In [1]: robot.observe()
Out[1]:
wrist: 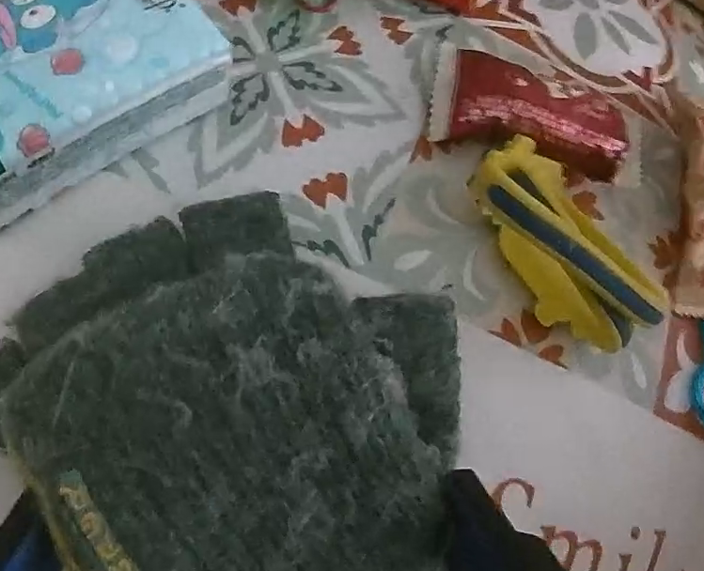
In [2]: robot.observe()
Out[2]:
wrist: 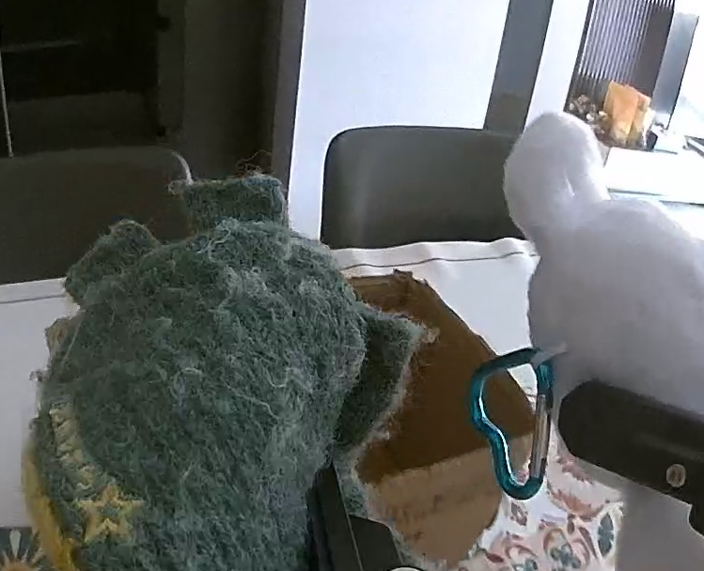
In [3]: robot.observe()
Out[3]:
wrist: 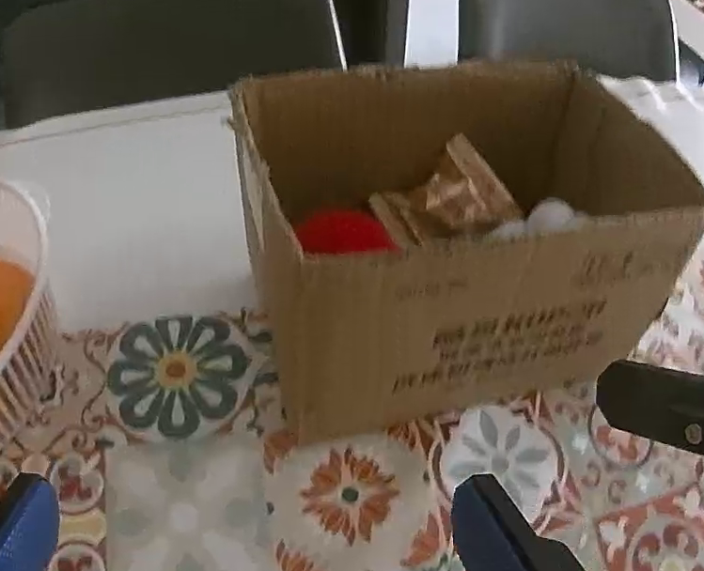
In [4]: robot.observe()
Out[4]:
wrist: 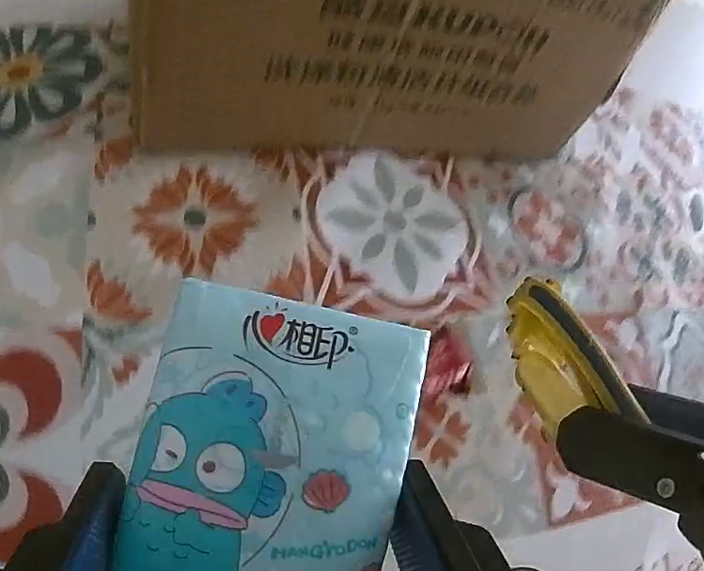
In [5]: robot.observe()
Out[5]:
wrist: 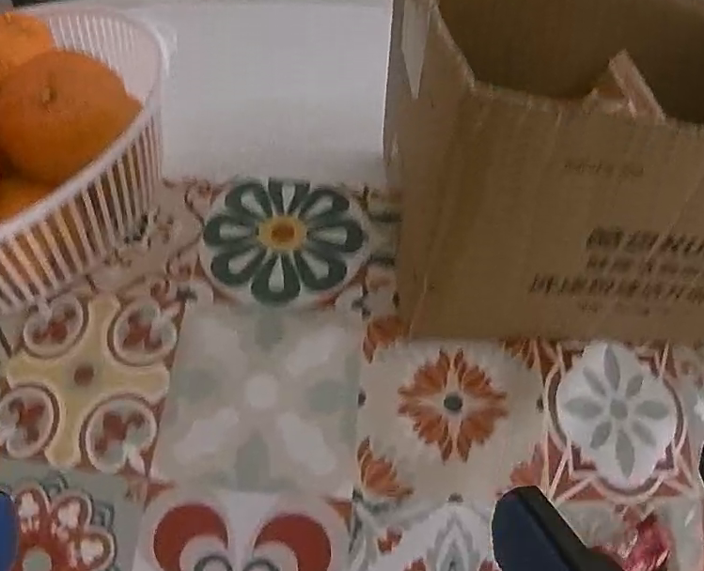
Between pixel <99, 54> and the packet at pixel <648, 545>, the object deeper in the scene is pixel <99, 54>.
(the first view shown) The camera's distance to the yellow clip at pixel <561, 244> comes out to 4.8 in.
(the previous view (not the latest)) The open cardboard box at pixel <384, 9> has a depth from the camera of 7.9 in.
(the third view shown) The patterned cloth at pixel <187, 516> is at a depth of 11.4 in.
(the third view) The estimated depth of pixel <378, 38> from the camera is 59.6 in.
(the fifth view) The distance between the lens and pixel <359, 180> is 14.1 in.
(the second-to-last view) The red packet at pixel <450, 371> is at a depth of 9.1 in.
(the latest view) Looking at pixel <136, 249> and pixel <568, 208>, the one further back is pixel <136, 249>.
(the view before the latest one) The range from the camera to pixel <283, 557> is 3.7 in.
